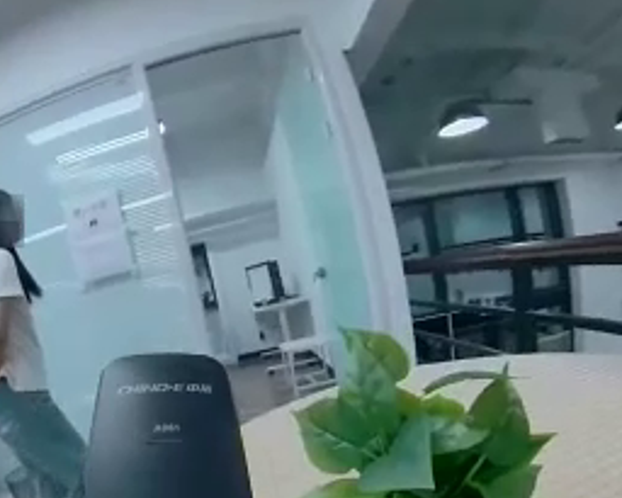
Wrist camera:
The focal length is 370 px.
Give the depth of point 501,229 relative to the camera. A rough figure will do. About 19 feet
please estimate depth for point 129,112
A rough figure will do. About 6 feet
Could you estimate how far point 249,319 is from the camera? A rough figure will do. About 16 feet
